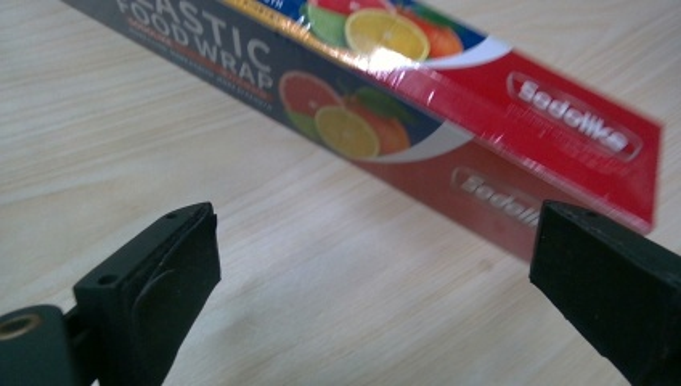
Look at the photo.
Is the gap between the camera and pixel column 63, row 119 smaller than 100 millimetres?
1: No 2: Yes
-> 1
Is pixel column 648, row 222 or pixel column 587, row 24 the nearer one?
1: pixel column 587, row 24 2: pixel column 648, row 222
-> 2
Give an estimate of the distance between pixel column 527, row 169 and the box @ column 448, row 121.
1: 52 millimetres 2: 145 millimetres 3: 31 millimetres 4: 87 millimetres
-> 3
